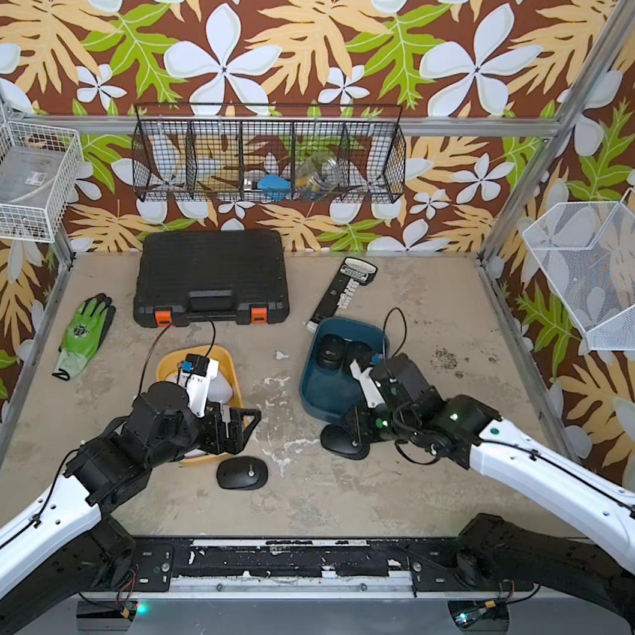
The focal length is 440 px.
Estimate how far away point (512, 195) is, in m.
1.107
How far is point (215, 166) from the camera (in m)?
1.010
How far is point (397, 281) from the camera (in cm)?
117.4
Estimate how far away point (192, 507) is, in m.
0.822
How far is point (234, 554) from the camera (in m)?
0.774
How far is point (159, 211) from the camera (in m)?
1.154
